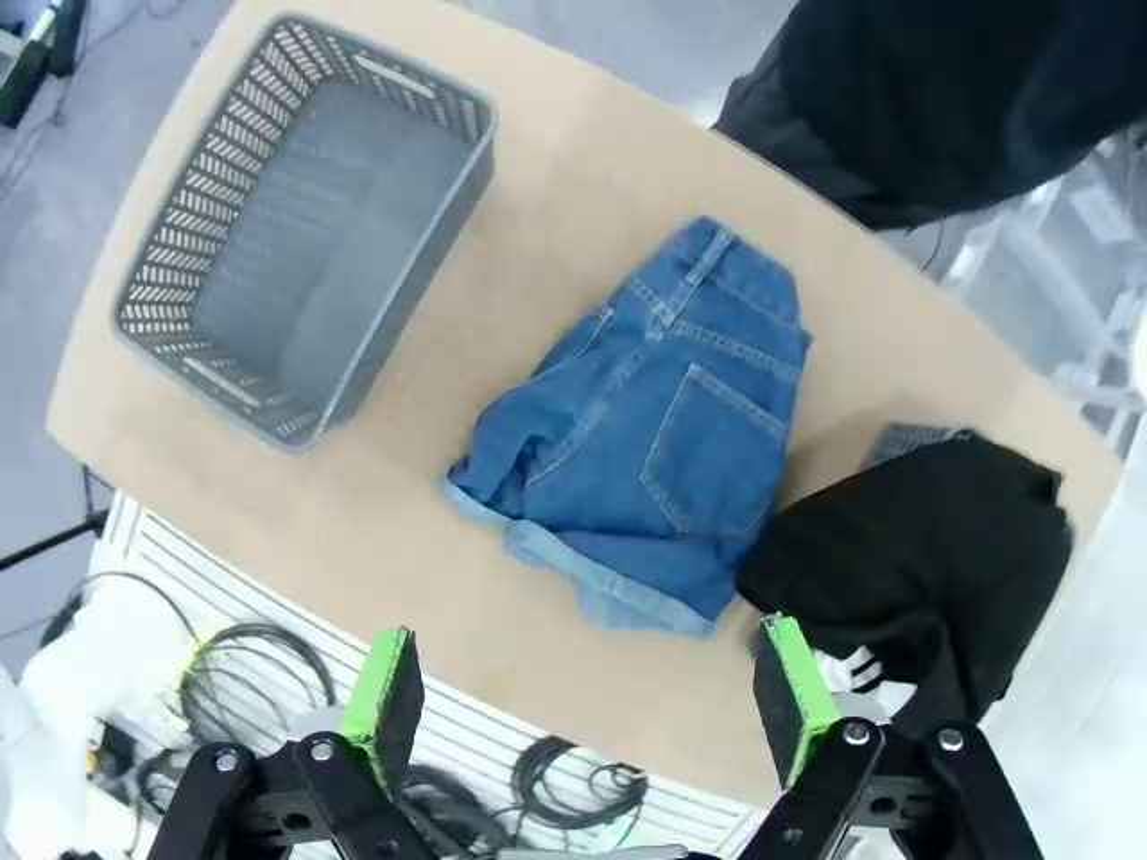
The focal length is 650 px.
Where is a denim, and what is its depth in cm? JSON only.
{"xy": [622, 470], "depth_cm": 55.1}
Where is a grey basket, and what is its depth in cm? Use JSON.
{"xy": [332, 180], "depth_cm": 54.3}
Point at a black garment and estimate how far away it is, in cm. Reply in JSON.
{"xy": [925, 559], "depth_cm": 46.5}
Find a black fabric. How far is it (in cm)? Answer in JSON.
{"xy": [957, 103], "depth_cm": 45.1}
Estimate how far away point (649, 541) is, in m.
0.550
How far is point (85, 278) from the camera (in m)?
1.348
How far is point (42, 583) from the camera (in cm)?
144.4
